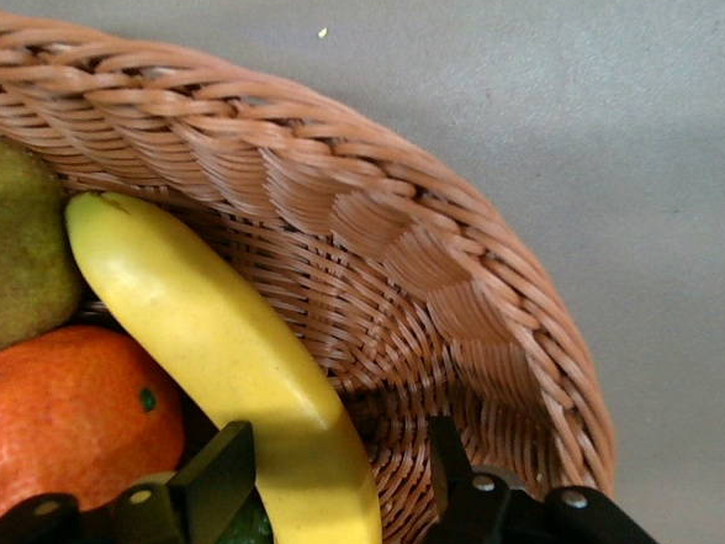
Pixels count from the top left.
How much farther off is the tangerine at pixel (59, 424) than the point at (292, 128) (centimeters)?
2.1 cm
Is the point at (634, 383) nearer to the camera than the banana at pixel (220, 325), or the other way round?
the banana at pixel (220, 325)
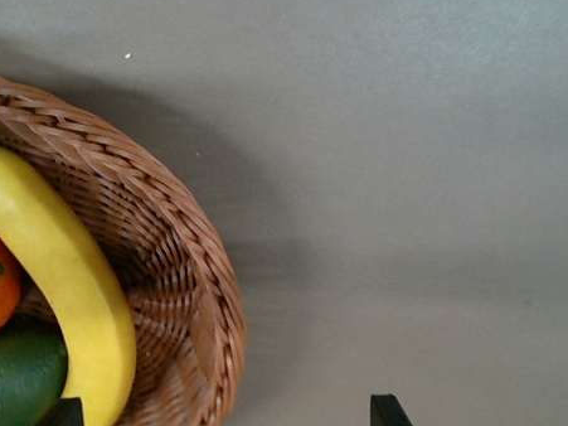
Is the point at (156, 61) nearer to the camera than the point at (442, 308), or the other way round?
the point at (156, 61)
